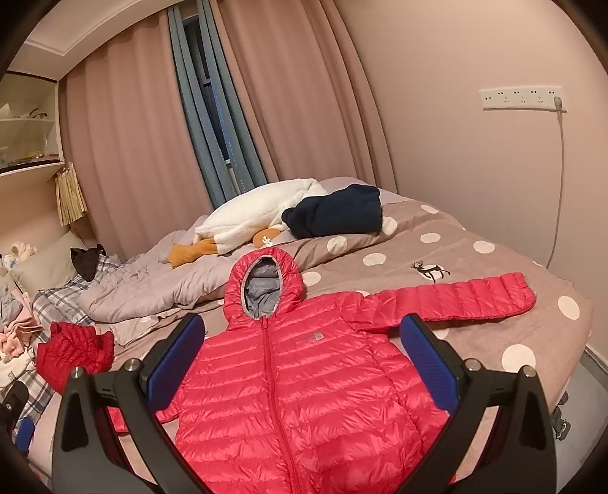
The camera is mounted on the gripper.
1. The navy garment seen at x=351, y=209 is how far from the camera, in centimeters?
68.6cm
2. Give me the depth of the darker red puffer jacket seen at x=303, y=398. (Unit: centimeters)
27.6cm
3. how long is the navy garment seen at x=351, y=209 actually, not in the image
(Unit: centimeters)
30.4cm
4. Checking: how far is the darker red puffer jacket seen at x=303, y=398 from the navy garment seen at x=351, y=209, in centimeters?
54.3cm
